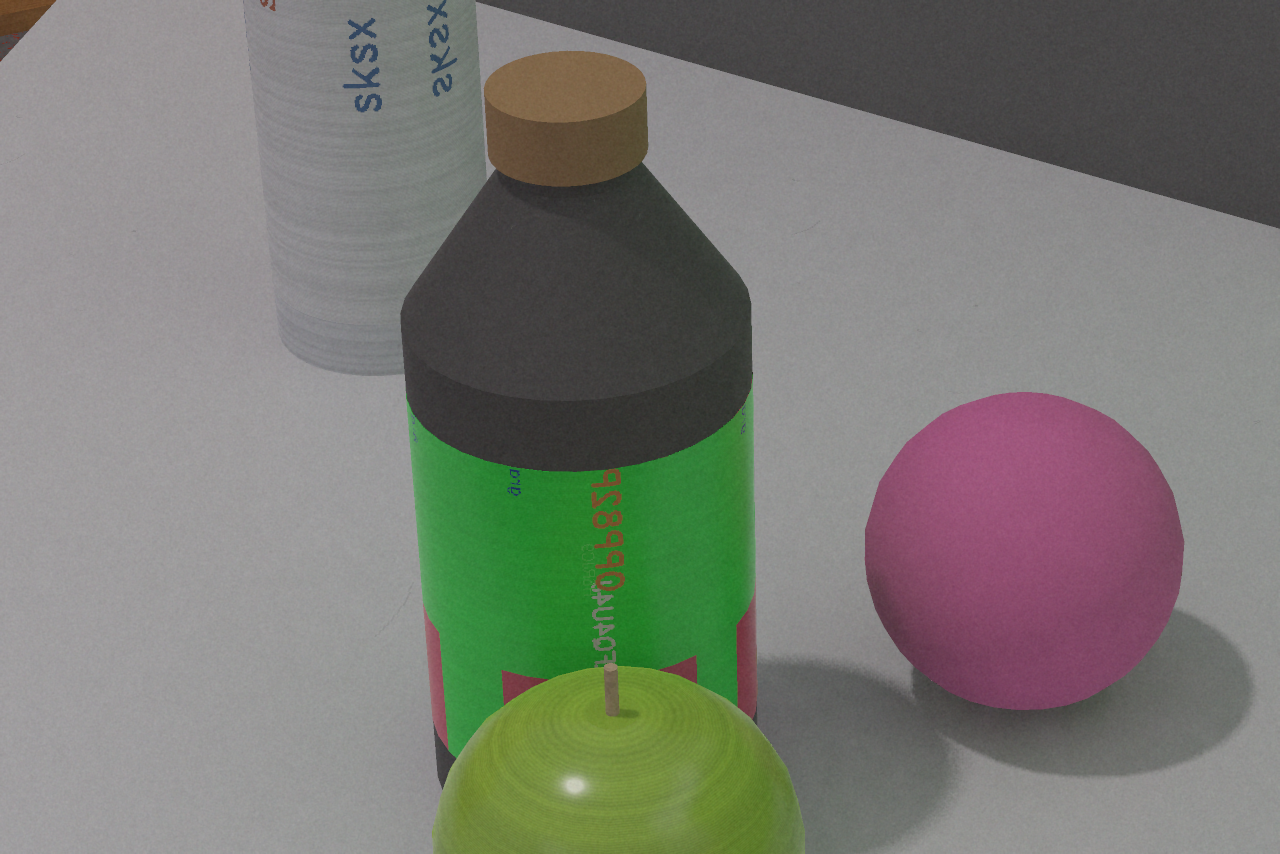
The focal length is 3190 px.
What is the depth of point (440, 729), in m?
0.650
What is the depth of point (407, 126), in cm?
76.9
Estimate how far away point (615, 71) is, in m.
0.592
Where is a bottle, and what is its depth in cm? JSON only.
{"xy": [578, 414], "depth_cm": 58.6}
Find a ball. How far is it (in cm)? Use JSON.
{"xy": [1024, 551], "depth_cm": 63.7}
